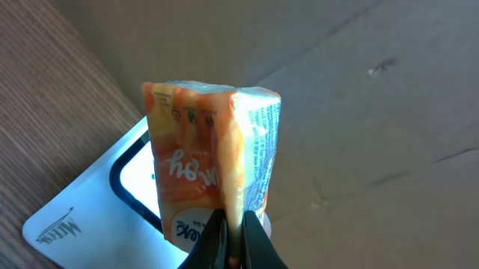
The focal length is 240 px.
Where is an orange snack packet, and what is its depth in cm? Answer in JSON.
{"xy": [213, 122], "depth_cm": 7.9}
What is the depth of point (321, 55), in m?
0.203
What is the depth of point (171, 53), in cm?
24.5
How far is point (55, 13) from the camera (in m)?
0.247
